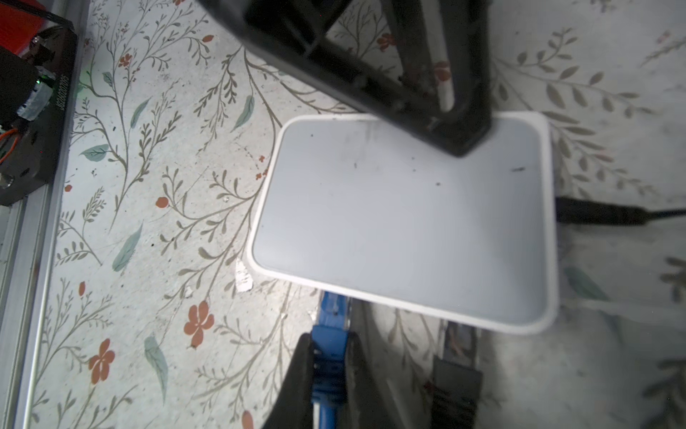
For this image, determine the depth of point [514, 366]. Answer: Depth: 0.082 metres.
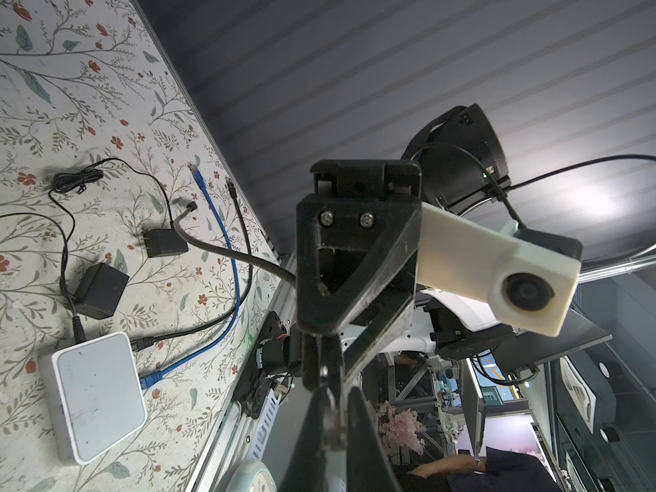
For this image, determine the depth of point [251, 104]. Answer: Depth: 0.633 metres.
